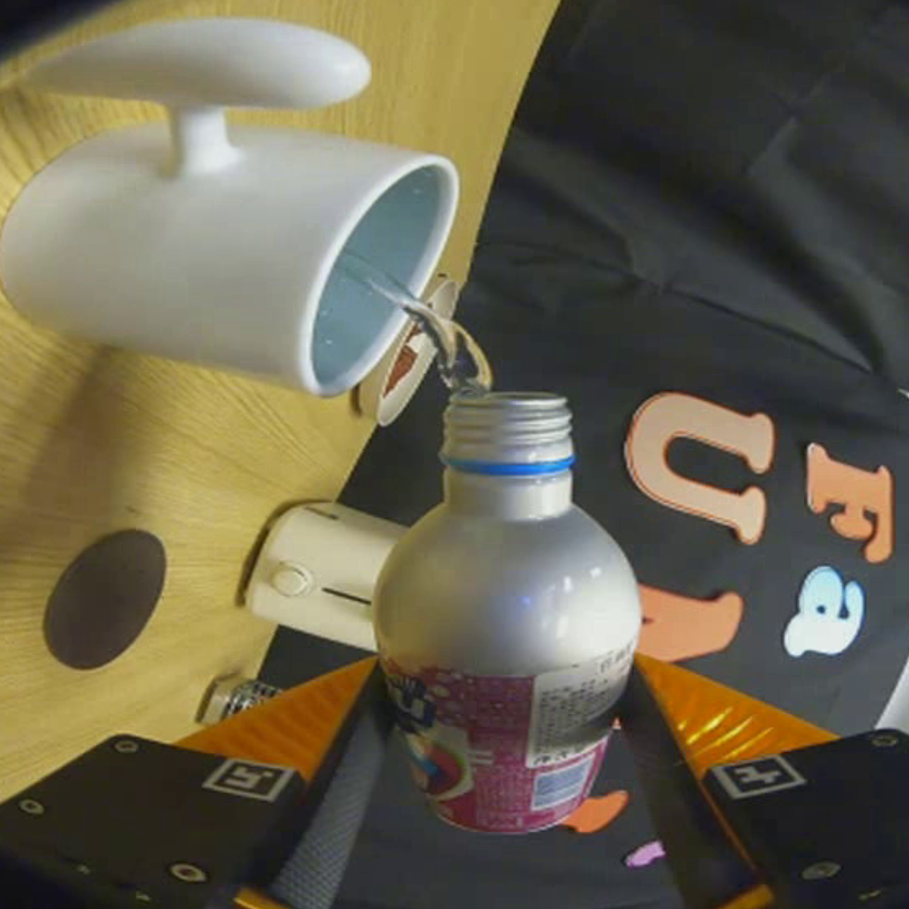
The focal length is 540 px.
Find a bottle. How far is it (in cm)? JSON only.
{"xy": [510, 618], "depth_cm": 10.0}
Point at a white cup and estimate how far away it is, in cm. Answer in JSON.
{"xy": [182, 236], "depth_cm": 7.4}
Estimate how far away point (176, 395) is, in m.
0.210
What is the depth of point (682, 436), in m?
0.828
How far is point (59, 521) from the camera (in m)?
0.154
